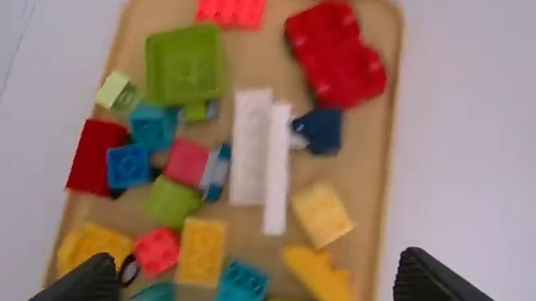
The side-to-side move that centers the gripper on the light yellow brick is 4.9 cm right.
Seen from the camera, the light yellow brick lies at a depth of 31.1 cm.
